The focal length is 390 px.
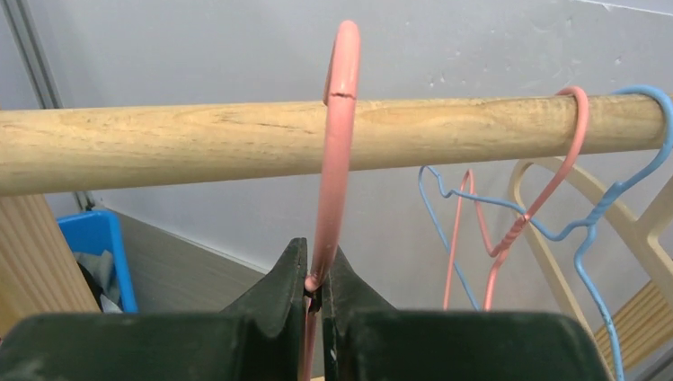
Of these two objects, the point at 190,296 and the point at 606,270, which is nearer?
the point at 606,270

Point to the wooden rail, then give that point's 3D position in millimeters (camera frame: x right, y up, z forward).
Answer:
[168,143], at (-56, 16, 128)

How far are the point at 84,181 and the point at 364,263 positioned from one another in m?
0.63

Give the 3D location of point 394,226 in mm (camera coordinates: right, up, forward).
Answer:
(97, -61, 656)

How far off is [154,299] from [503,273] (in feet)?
2.08

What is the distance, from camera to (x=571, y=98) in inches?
6.93

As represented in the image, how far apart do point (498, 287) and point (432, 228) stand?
0.15m

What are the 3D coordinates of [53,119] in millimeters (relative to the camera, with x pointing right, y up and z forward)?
(-89, 22, 118)

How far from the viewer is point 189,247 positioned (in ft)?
2.78

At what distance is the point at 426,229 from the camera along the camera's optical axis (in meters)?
0.64

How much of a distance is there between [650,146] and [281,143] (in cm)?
17.7

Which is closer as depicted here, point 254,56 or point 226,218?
point 254,56

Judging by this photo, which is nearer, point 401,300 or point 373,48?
point 373,48

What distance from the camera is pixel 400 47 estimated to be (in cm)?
51.0

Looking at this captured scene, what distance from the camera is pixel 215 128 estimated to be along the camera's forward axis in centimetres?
13.3

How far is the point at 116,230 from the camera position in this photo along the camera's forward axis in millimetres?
691

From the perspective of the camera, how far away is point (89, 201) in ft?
3.08

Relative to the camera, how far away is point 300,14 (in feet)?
1.75

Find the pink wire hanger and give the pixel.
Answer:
[340, 115]
